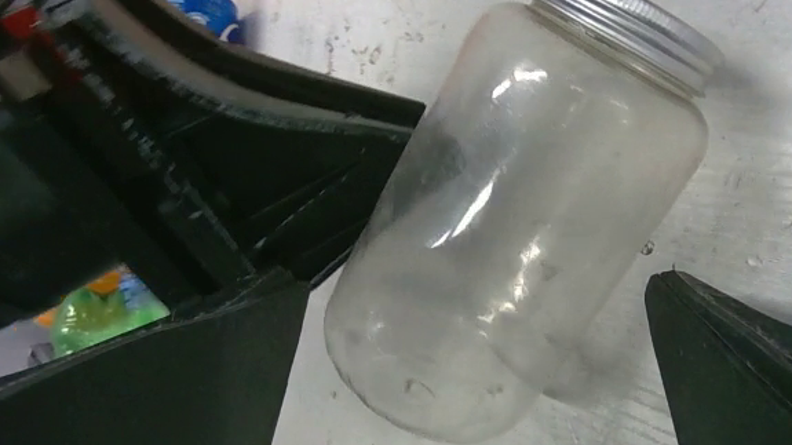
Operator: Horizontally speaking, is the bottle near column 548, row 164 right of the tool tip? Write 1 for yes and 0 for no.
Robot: 1
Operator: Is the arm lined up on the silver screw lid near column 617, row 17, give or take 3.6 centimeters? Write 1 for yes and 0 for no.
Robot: 0
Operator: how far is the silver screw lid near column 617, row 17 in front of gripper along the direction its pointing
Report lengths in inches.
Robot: 1.5 inches
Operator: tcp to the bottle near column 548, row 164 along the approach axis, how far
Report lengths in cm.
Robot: 1.7 centimeters
